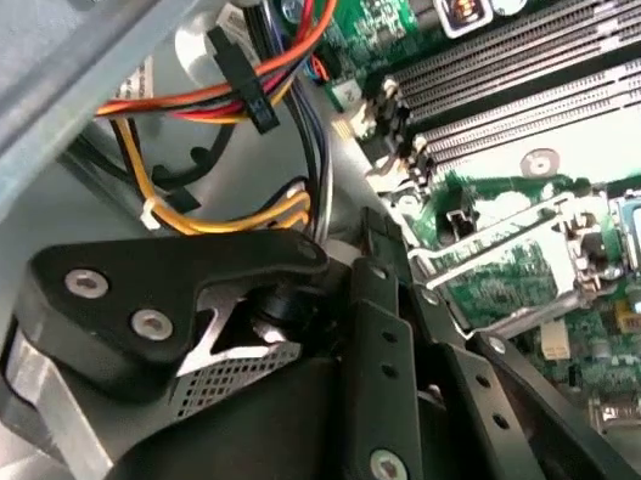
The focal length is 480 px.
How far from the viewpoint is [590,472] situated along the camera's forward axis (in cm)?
8.7

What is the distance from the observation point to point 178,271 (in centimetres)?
8.7

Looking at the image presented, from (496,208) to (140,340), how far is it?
129 millimetres

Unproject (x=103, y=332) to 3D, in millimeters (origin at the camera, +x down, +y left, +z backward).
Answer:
(13, 31, -69)

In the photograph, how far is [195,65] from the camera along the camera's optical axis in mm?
156

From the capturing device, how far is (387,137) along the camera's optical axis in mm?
128

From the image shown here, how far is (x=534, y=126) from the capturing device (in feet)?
0.430

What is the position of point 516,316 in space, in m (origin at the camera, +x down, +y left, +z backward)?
(0.030, -0.075, -0.183)

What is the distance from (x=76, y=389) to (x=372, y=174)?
0.096 metres

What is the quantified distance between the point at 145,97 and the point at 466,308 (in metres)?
0.159

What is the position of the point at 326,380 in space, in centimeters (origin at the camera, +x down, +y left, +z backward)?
(2.4, -0.1, -8.1)

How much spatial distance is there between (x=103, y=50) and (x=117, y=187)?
0.441ft

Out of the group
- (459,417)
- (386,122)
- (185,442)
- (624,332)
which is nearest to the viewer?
(185,442)

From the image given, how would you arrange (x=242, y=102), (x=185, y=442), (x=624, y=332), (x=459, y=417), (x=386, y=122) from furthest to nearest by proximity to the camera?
(x=624, y=332) → (x=386, y=122) → (x=242, y=102) → (x=459, y=417) → (x=185, y=442)

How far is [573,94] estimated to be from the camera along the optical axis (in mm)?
121

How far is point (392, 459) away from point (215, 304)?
0.160 feet

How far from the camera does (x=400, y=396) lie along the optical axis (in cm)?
7.6

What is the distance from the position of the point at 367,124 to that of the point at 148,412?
0.089 metres

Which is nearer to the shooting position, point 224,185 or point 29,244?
point 29,244

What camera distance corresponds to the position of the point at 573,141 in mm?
136

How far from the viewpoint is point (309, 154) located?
0.147 m

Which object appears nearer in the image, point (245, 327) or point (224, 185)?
point (245, 327)

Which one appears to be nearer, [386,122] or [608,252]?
[386,122]
